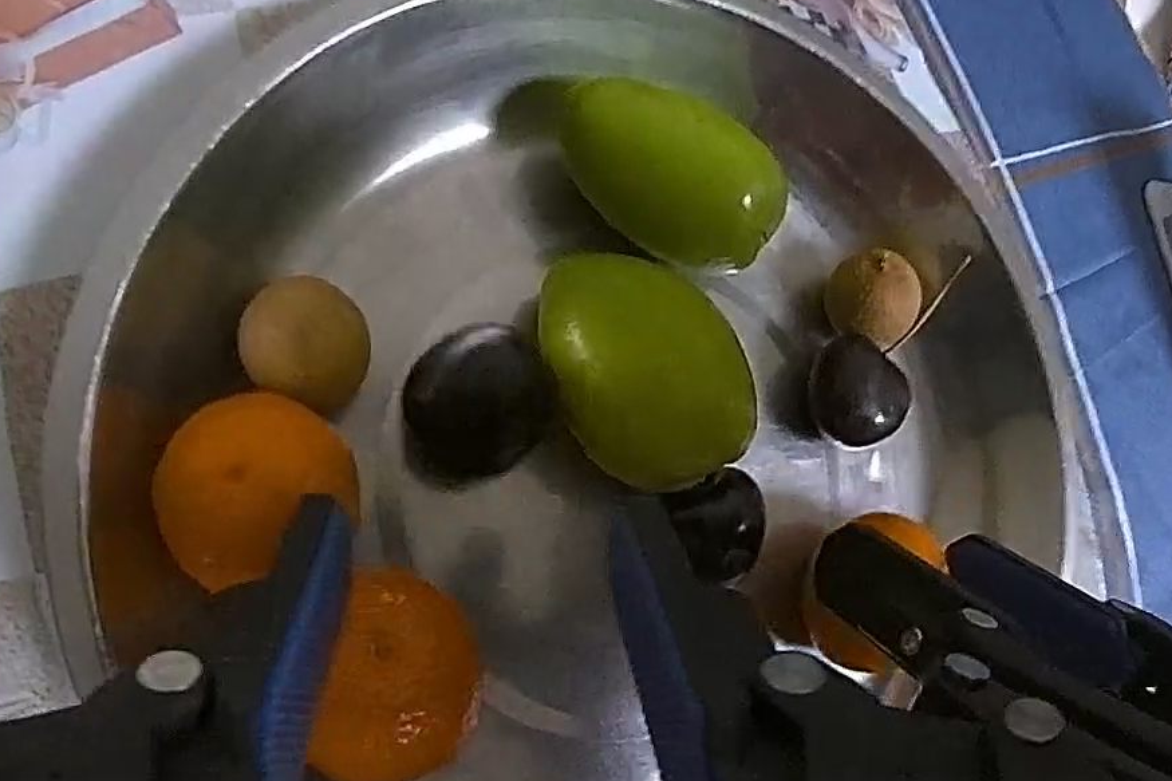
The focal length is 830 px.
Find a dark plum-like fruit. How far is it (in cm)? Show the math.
Position in the image: (474, 399)
Endpoints: (404, 416), (553, 386)
Size in pixels = √((553 - 404)² + (416 - 386)²) = 152 px
Real size ≈ 3.0 cm
Depth = focal length × real size / size in pixels = 830 × 3.0 / 152 = 16.4 cm
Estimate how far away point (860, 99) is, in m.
0.193
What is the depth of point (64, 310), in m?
0.162
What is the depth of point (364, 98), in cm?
17.2
